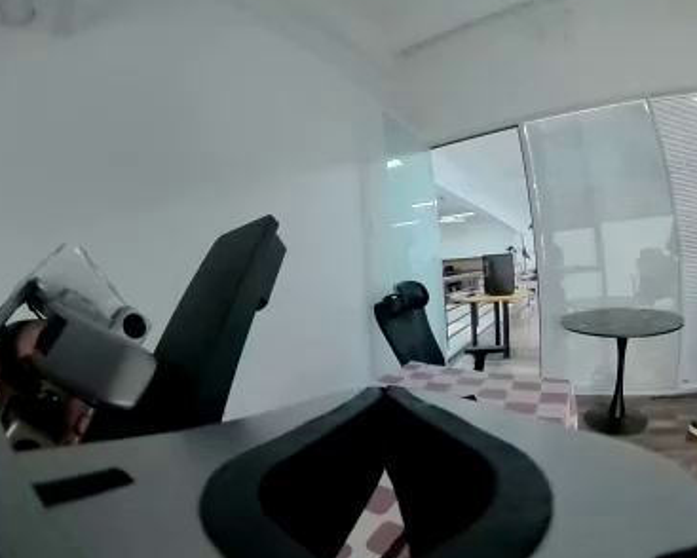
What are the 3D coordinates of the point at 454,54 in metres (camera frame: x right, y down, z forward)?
(0.982, -2.161, 2.152)

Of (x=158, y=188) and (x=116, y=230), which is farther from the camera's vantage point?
(x=158, y=188)

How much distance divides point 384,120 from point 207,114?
144.4cm

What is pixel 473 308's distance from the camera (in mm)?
3283

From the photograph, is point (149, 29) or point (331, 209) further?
point (331, 209)

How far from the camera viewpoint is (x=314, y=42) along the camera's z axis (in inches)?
60.42

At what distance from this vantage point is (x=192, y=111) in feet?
3.419

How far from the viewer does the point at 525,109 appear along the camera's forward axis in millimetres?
1896

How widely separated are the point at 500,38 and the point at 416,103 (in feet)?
3.359

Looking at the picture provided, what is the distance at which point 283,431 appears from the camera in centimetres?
7.7

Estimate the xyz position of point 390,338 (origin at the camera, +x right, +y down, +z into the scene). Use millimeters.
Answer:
(201, 297, 1402)

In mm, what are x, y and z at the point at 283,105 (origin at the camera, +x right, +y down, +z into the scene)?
(-369, -924, 1383)

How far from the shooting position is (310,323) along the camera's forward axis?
1.525m

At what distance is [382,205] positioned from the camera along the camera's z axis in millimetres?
2016

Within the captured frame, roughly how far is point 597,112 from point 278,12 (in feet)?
8.174

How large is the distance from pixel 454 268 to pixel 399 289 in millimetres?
3054

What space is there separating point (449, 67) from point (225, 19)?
210.4 cm

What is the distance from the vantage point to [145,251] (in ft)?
3.137

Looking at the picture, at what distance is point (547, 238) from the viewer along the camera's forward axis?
200.0cm

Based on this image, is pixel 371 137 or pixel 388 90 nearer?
pixel 371 137

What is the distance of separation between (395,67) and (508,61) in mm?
1082
